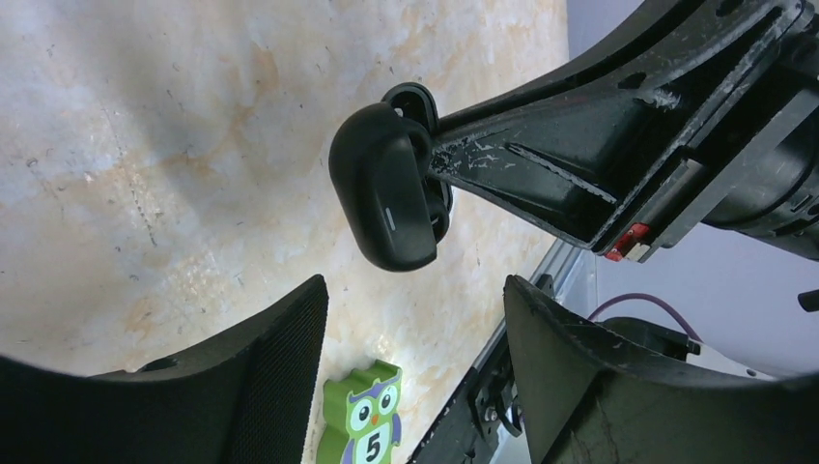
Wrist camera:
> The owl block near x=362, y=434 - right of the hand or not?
nope
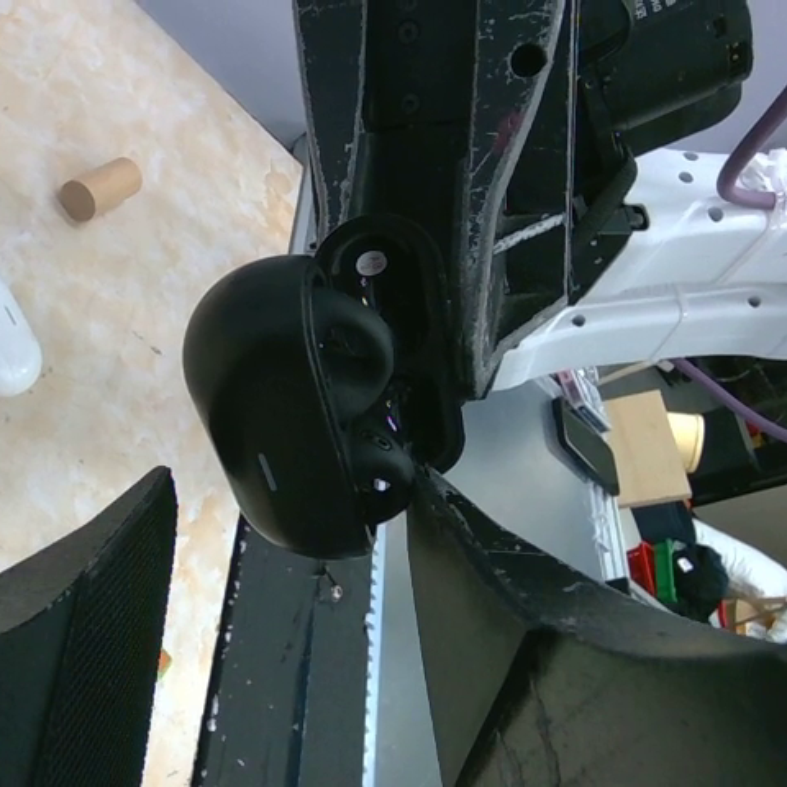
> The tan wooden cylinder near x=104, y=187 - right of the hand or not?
nope
